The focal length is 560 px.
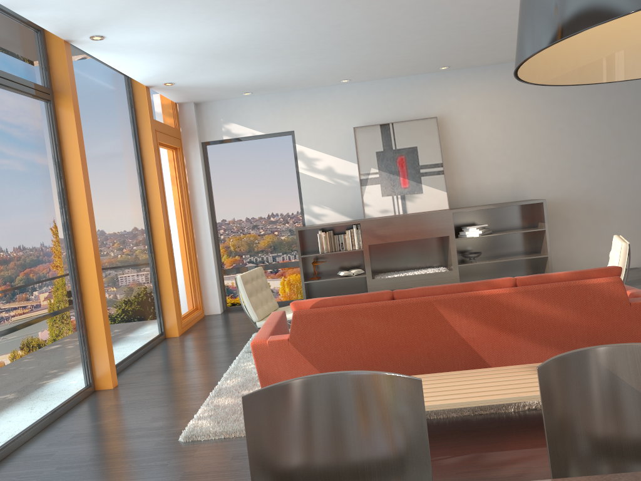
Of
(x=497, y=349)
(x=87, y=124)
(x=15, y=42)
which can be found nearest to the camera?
(x=497, y=349)

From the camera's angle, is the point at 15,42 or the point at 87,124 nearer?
the point at 15,42

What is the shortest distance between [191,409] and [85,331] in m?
1.45

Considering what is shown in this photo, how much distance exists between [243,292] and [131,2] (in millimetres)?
2797

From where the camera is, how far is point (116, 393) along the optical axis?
4.92 meters

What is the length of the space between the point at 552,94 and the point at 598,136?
886mm

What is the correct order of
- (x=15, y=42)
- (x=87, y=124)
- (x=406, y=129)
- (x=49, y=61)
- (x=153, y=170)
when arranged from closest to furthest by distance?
(x=15, y=42) → (x=49, y=61) → (x=87, y=124) → (x=153, y=170) → (x=406, y=129)

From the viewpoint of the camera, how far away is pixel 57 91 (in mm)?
4921

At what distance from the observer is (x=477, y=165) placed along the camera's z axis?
26.6 ft

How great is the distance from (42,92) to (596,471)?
4876 millimetres

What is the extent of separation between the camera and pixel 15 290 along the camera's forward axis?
4.12 m

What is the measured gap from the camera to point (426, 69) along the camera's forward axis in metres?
7.81

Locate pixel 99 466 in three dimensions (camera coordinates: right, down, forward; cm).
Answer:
(-136, 142, 342)

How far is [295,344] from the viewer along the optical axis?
11.5 feet

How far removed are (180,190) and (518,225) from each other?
489cm

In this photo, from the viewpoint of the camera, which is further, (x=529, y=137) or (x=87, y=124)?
(x=529, y=137)

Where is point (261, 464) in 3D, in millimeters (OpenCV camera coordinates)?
(-156, 608, 1476)

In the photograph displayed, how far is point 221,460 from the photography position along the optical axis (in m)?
3.31

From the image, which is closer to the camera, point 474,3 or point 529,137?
point 474,3

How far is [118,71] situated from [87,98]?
1022mm

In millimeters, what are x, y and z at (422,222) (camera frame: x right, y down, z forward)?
(1378, -184, 7518)

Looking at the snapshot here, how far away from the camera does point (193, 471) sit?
321 cm

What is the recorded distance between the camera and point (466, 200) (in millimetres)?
8139
